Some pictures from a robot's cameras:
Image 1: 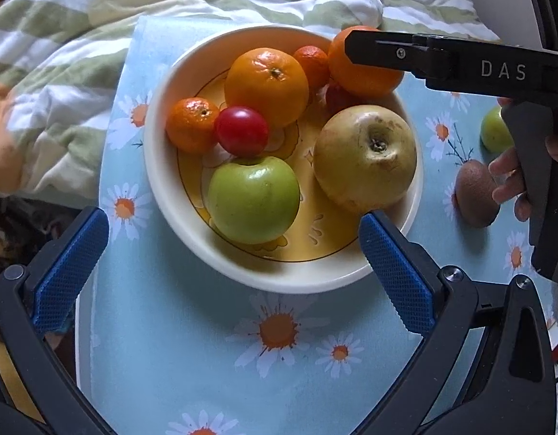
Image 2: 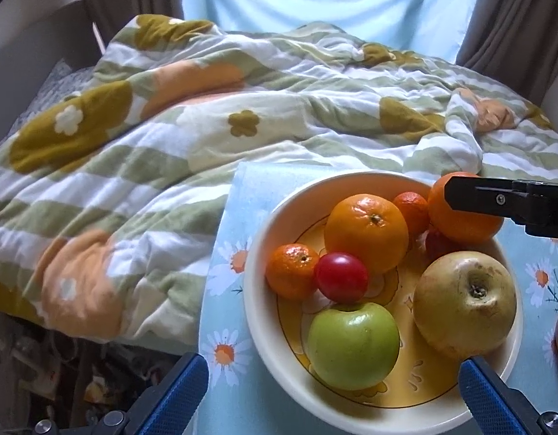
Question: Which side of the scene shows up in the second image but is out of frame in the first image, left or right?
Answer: left

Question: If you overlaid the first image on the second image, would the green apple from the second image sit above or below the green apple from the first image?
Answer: below

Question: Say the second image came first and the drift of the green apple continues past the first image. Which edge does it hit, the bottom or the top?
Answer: the top

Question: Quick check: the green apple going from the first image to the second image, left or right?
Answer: right

